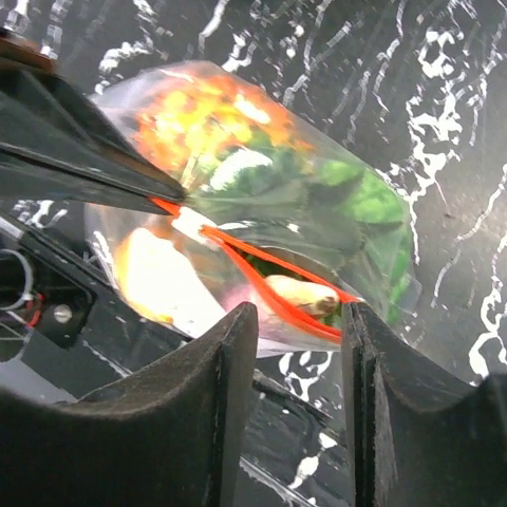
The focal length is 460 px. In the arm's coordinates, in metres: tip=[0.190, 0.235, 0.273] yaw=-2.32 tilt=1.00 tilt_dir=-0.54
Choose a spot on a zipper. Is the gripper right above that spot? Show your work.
Zipper: at (281, 304)
Going straight down, the gripper lands at: (329, 308)
Offset right in the image ≈ -0.015 m
Offset up in the image ≈ 0.002 m
Image right, in the arm's axes = (cos(yaw), sin(yaw)) = (cos(-2.32), sin(-2.32)) = (-0.681, -0.732)
Image up, in the arm's axes = (-sin(yaw), cos(yaw)) = (0.732, -0.681)
Move = offset right × image right + offset up × image up = -0.015 × (-0.681, -0.732) + 0.002 × (0.732, -0.681) = (0.012, 0.010) m
Goal = tip + move = (0.190, 0.235) + (0.012, 0.010) = (0.202, 0.245) m
Length of the move = √(0.012² + 0.010²) = 0.016 m
Lined up (within 0.02 m)? 0.016 < 0.02, so yes
